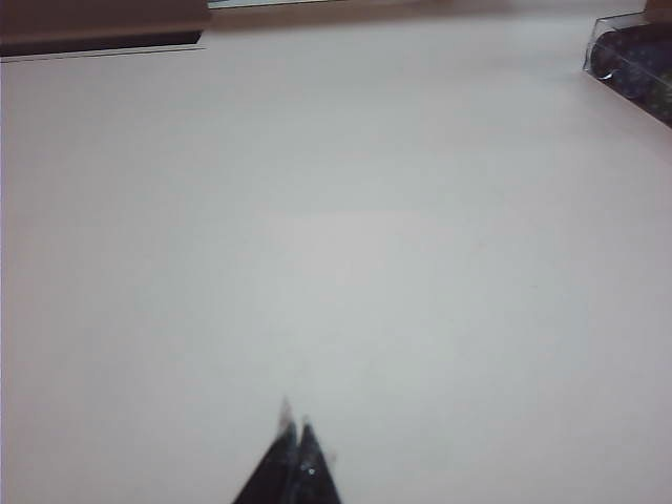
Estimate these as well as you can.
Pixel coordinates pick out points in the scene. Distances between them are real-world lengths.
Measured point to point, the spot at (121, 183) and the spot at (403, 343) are 25.2 cm apart.
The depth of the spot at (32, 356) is 24.6 cm.
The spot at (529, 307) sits 25.3 cm from the camera.
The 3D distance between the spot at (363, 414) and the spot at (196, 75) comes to 42.6 cm.
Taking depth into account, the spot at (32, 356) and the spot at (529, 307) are 26.0 cm apart.
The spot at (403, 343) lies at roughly 24.0 cm from the camera.
